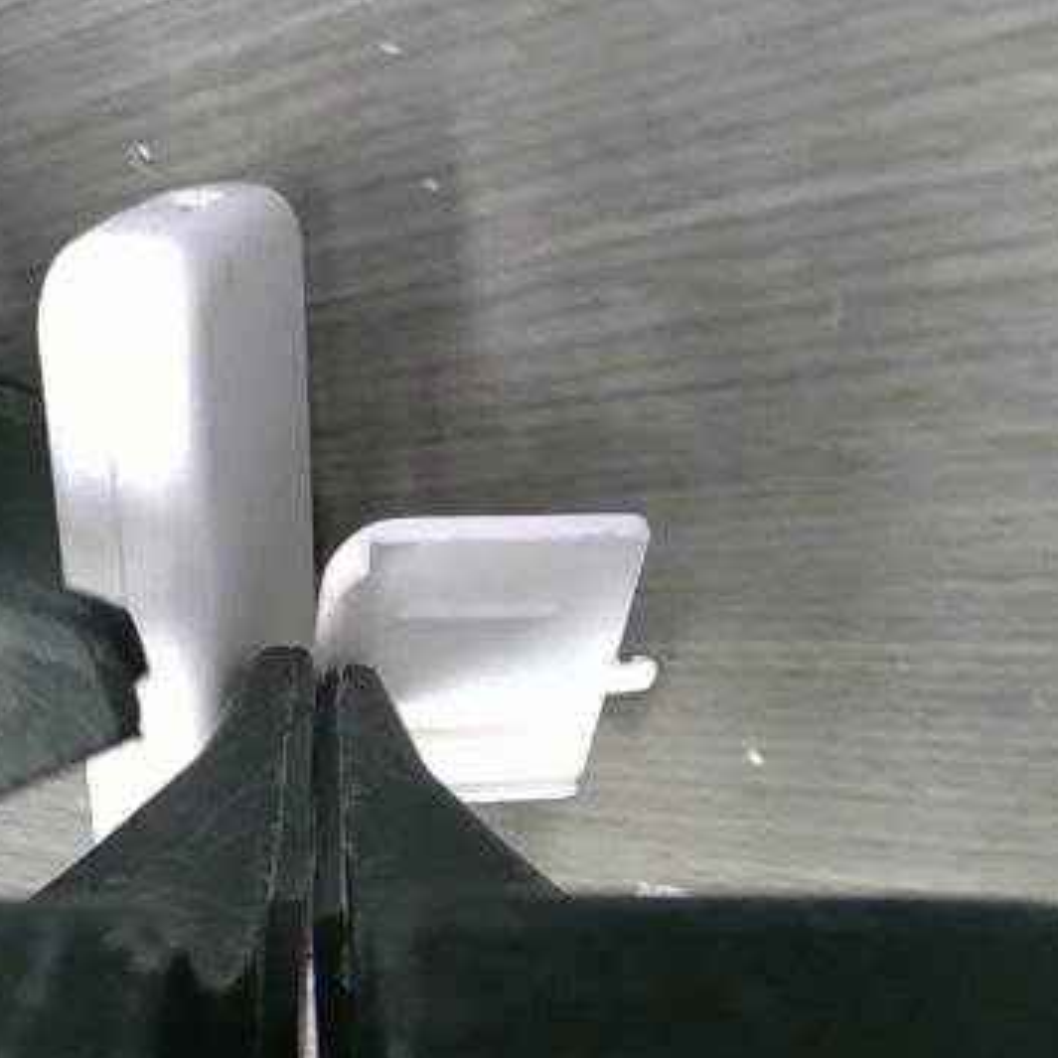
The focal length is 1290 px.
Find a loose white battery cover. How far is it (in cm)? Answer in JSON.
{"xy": [496, 645], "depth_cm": 14.2}
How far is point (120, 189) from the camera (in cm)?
19.7
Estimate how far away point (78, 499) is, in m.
0.128
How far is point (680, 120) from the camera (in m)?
0.150
